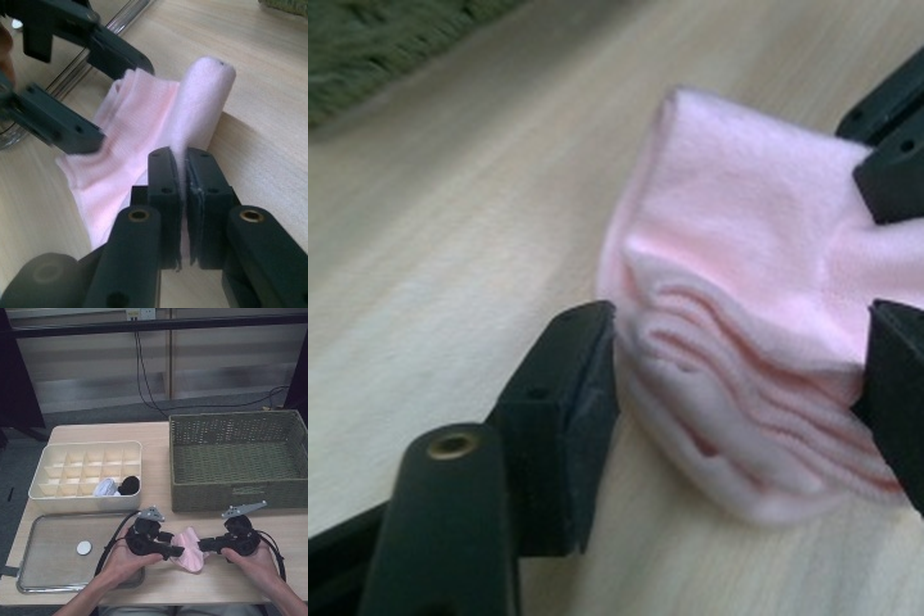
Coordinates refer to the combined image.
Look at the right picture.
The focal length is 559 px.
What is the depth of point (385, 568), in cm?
4.8
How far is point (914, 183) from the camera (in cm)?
11.7
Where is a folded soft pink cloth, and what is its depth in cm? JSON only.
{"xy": [787, 319], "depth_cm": 9.8}
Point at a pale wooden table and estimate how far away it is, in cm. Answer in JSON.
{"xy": [376, 257], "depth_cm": 11.5}
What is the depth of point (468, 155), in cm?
13.4
